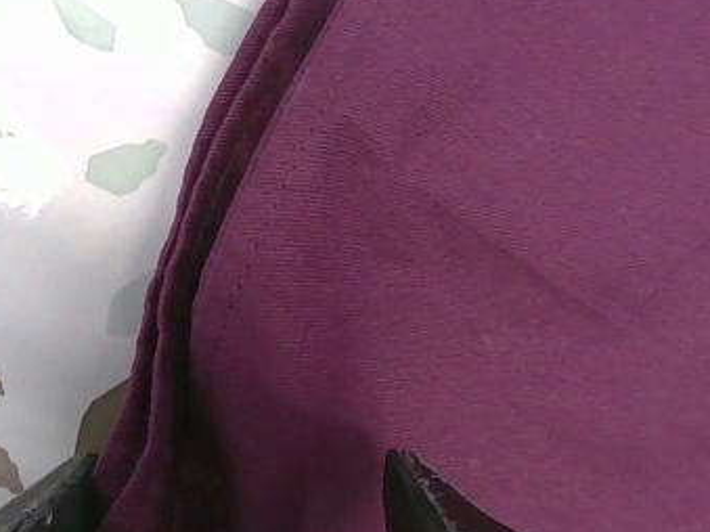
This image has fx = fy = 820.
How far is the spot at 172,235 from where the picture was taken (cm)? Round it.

14

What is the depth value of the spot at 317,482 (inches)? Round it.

6

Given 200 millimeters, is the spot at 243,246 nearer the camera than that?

Yes

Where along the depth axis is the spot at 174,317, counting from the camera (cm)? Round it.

14

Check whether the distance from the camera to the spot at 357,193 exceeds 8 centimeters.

Yes

